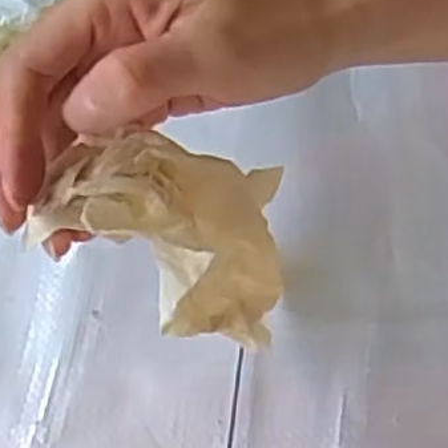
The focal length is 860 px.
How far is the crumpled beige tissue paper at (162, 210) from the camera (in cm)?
32.5
